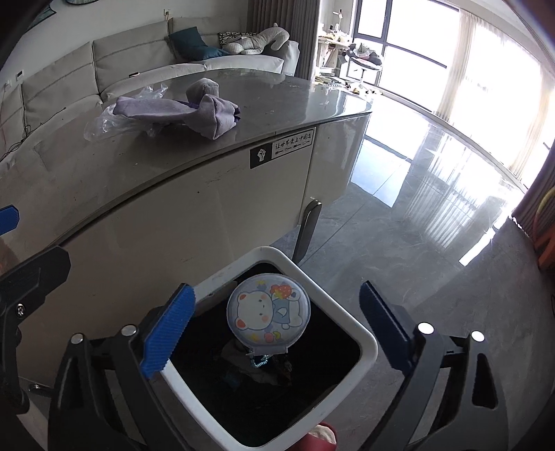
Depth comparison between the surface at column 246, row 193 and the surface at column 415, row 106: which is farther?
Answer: the surface at column 415, row 106
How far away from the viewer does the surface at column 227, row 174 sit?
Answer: 23.2 centimeters
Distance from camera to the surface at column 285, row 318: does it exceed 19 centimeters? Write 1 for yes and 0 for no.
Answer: 0
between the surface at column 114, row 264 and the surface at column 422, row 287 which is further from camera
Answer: the surface at column 422, row 287
